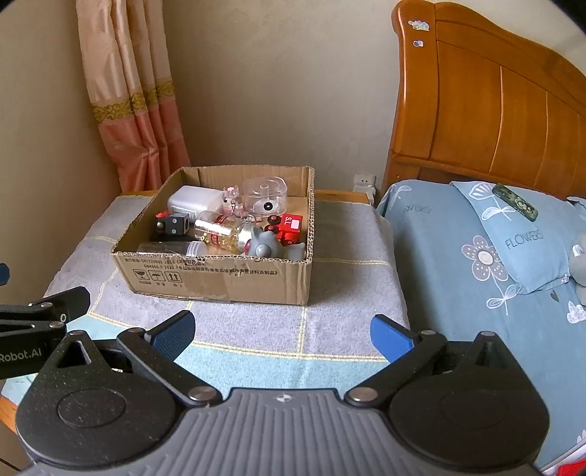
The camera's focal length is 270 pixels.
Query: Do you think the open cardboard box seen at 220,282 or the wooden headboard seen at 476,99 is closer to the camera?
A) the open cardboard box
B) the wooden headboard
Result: A)
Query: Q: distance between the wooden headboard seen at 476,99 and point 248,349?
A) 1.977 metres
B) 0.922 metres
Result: B)
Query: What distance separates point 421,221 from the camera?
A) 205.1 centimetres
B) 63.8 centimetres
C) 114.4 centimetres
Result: B)
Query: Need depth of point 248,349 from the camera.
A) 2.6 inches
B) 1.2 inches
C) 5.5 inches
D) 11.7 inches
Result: D)
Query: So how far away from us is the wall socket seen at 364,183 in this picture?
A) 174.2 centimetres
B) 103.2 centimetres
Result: B)
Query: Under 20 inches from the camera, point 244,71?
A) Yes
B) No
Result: B)
